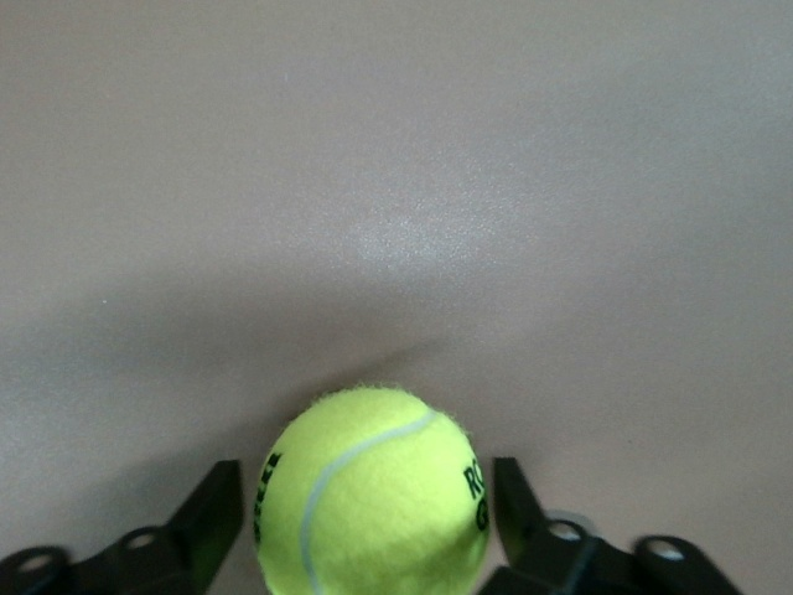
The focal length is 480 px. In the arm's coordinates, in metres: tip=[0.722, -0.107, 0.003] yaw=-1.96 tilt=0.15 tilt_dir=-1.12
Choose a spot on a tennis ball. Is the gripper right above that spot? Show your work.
Tennis ball: at (372, 491)
Going straight down, the gripper lands at: (367, 474)
Error right in the image ≈ -0.001 m
Error up in the image ≈ 0.016 m, ignoring height (the point only appears below the landing spot because of the viewpoint)
Image right, in the arm's axes = (cos(yaw), sin(yaw)) = (cos(-1.96), sin(-1.96)) = (-0.379, -0.925)
Image up, in the arm's axes = (-sin(yaw), cos(yaw)) = (0.925, -0.379)
Move = error right × image right + error up × image up = -0.001 × (-0.379, -0.925) + 0.016 × (0.925, -0.379) = (0.015, -0.005) m
Target = tip + move = (0.722, -0.107) + (0.015, -0.005) = (0.737, -0.112) m
Length of the move = √(0.015² + (-0.005)²) = 0.016 m
Lined up (within 0.02 m)? 0.016 < 0.02, so yes
